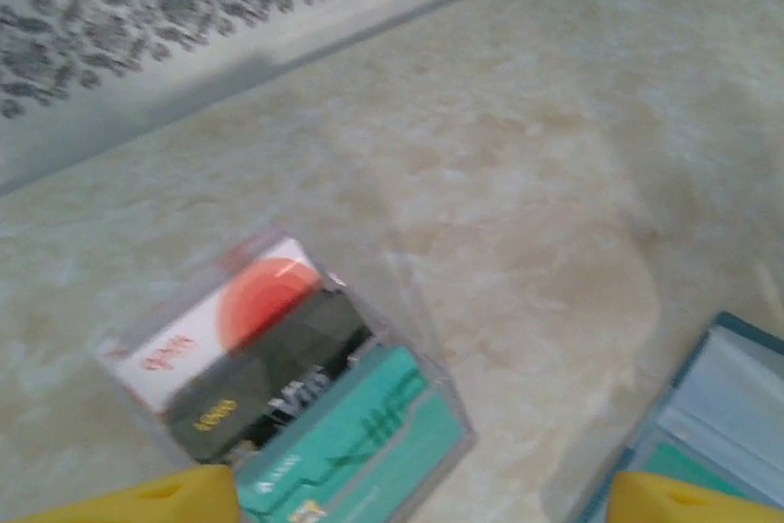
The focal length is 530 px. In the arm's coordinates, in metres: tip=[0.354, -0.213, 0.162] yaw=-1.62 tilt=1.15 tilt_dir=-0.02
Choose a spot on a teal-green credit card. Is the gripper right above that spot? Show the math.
Teal-green credit card: pixel (336, 474)
Going straight down, the gripper lands: below the image
Offset right in the image ~ -0.039 m
Offset up in the image ~ 0.048 m
Image right, in the arm's axes = (cos(yaw), sin(yaw)) = (cos(-1.62), sin(-1.62)) = (-0.049, -0.999)
Image up, in the arm's axes = (-sin(yaw), cos(yaw)) = (0.999, -0.049)
Move = offset right * image right + offset up * image up = -0.039 * (-0.049, -0.999) + 0.048 * (0.999, -0.049) = (0.050, 0.037) m
Target = tip + move = (0.354, -0.213) + (0.050, 0.037) = (0.404, -0.176) m
Distance to move = sqrt(0.050**2 + 0.037**2) = 0.062 m
Lined up (within 0.02 m)? 0.062 >= 0.02, so no
